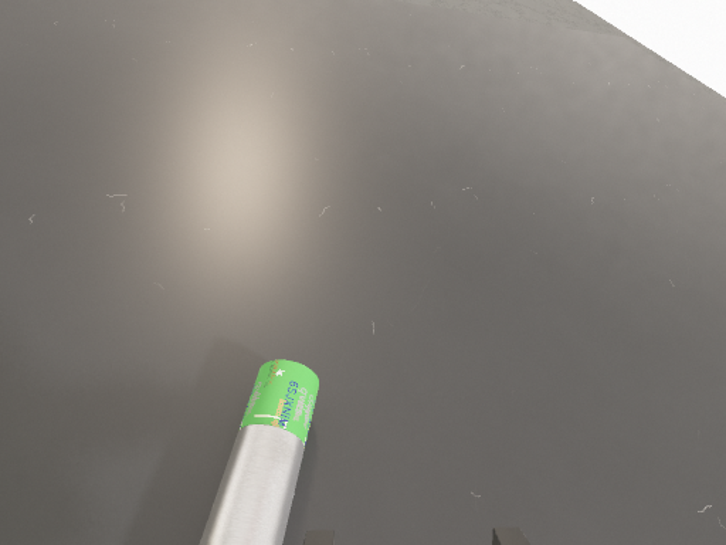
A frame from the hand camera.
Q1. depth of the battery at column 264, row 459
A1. 0.132 metres

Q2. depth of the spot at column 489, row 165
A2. 0.325 metres

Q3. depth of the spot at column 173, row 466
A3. 0.145 metres

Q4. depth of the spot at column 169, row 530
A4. 0.134 metres

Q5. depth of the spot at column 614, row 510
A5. 0.171 metres

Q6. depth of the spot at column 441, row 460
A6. 0.168 metres

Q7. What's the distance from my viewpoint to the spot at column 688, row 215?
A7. 0.347 metres

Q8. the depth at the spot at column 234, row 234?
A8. 0.220 metres

